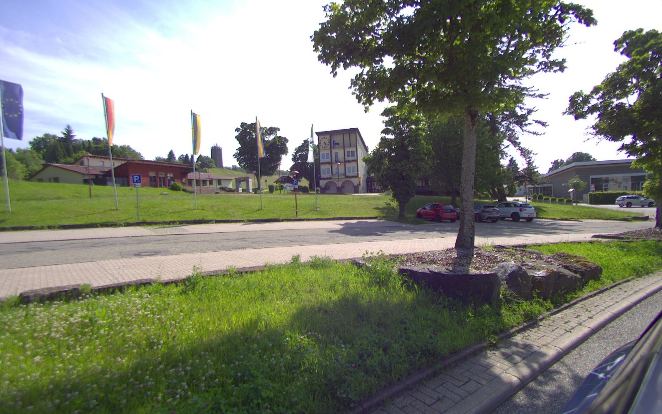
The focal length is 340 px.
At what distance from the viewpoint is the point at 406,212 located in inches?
1082

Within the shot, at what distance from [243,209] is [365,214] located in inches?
404

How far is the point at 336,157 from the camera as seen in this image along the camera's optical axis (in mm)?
68353

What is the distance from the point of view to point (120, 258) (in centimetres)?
945

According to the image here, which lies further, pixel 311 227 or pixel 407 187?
pixel 407 187

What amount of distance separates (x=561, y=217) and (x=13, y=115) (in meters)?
41.4

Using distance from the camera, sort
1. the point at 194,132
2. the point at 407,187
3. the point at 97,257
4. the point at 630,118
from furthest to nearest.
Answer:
the point at 407,187 → the point at 194,132 → the point at 630,118 → the point at 97,257

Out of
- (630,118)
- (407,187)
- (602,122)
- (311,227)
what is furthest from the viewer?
(407,187)

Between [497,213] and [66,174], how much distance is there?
63953 mm

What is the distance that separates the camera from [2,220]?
58.0ft

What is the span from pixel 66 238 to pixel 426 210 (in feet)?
76.4

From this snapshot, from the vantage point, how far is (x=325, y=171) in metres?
69.0

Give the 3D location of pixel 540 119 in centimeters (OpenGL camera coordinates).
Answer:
(2661, 1001, -4252)

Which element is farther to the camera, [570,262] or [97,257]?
[97,257]

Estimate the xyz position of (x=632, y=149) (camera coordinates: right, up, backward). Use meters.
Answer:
(14.01, 2.38, -15.68)

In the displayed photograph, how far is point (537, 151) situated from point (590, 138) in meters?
25.2

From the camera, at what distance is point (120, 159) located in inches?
2778

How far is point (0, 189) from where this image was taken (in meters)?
28.9

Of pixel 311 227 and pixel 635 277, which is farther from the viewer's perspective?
pixel 311 227

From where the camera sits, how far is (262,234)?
16446mm

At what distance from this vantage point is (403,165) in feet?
84.7

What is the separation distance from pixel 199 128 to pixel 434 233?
18.3 meters

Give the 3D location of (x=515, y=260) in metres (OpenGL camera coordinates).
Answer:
(3.30, -0.97, -5.96)
